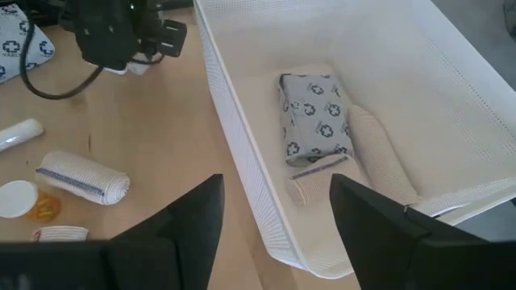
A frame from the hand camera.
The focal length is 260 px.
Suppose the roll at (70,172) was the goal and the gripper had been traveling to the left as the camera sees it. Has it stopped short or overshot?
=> stopped short
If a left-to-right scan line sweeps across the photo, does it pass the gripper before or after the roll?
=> after
